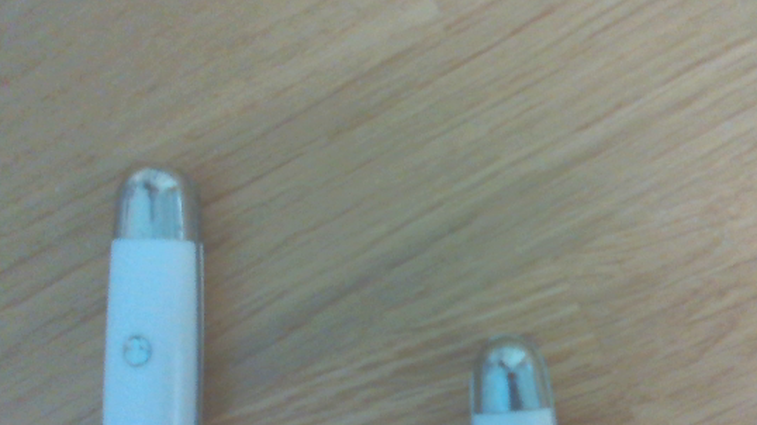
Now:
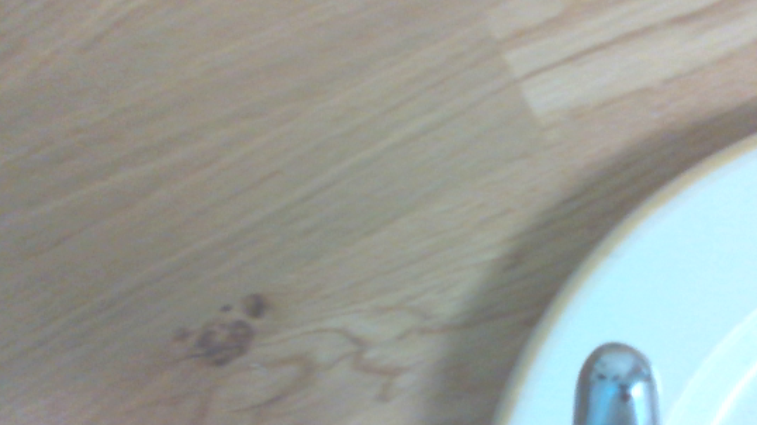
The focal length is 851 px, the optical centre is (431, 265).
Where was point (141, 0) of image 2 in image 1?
out of view
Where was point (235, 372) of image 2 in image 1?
out of view
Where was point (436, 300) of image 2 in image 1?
out of view
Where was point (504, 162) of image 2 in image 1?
out of view
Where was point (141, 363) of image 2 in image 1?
out of view
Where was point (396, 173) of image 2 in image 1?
out of view
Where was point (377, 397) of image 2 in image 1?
out of view
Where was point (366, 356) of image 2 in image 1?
out of view
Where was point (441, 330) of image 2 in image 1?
out of view
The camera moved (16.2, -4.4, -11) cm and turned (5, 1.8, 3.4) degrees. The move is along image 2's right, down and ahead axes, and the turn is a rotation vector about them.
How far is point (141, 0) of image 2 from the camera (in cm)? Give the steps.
Match in image 1: out of view, so can't triangulate
Depth by eye ≈ 28.8 cm
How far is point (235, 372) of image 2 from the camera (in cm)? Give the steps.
Match in image 1: out of view, so can't triangulate
Depth by eye ≈ 26.4 cm
